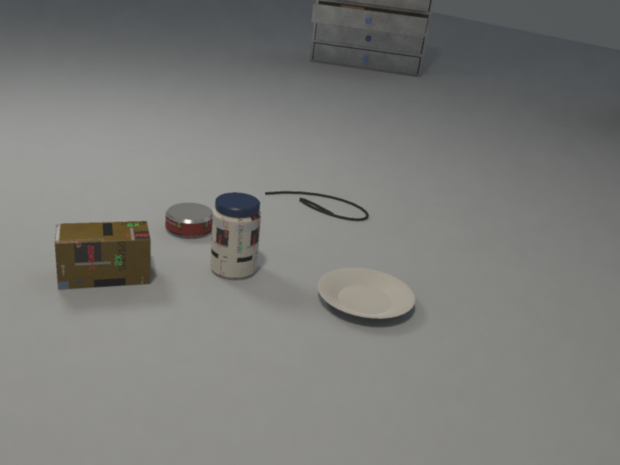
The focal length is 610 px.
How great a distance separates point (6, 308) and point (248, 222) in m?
0.347

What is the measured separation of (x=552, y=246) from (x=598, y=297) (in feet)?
0.634

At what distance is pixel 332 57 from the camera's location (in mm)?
2803

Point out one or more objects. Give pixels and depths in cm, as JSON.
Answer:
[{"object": "jar", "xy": [235, 235], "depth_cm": 91.8}, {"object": "can", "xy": [189, 220], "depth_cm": 105.1}, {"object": "plate", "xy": [366, 293], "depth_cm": 95.3}]

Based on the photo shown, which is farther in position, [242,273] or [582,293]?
[582,293]

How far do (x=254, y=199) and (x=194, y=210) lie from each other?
19.0 cm

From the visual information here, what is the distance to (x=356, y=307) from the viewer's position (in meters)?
0.912

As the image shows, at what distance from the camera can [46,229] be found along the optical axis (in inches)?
40.93

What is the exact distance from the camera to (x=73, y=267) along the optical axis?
2.842 ft

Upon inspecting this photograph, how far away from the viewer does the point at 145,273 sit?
0.905 meters

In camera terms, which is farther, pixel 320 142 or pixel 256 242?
pixel 320 142

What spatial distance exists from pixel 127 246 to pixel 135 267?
0.119 ft

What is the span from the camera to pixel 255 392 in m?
0.722

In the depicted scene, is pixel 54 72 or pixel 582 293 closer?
pixel 582 293

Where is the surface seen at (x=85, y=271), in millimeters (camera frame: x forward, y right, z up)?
(875, -319, -56)

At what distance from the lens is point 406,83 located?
261.8 cm

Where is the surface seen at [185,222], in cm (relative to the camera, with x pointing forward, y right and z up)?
(105.0, -21.2, 1.8)

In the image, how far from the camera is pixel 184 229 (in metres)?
1.054
